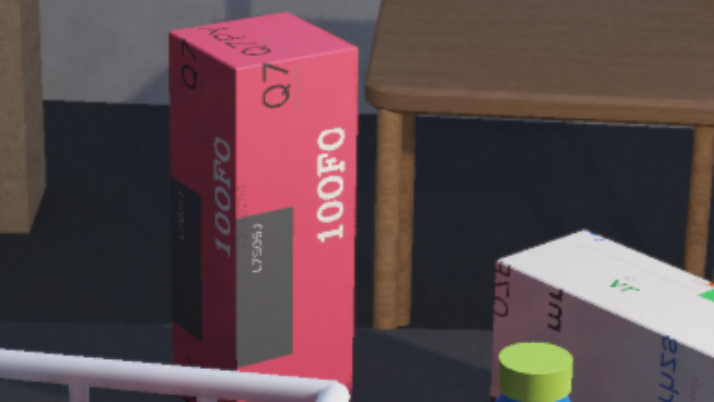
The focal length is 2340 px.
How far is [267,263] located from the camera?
1152 mm

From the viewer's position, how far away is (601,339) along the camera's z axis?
1108mm

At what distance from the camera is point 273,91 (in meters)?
1.120

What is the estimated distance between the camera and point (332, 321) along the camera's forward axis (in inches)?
46.69

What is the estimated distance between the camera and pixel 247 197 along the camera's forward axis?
3.713 feet

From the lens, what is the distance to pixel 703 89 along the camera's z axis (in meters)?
2.540

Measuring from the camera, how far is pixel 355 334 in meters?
1.300
